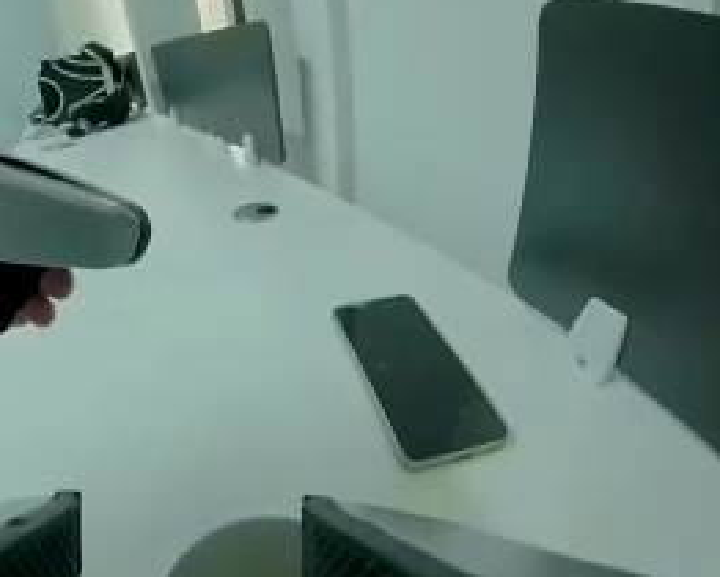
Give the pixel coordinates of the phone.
(421, 383)
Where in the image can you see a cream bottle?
No cream bottle in view, so I can't say.
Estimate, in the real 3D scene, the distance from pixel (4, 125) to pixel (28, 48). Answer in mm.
About 503 mm.
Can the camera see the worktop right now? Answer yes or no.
Yes.
